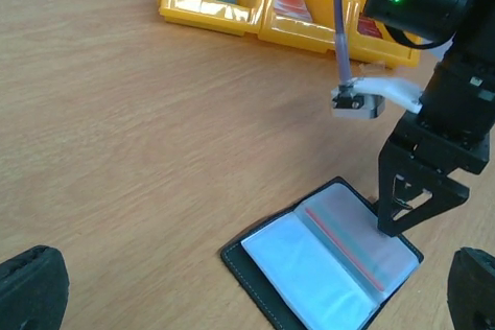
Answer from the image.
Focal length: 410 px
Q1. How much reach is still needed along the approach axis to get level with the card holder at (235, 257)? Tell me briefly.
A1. 15.2 centimetres or so.

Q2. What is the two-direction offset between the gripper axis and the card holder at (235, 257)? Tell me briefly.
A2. The gripper should go 1.7 centimetres left and 14.1 centimetres down.

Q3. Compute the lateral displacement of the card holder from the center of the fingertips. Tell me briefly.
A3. Close to 1.7 centimetres left.

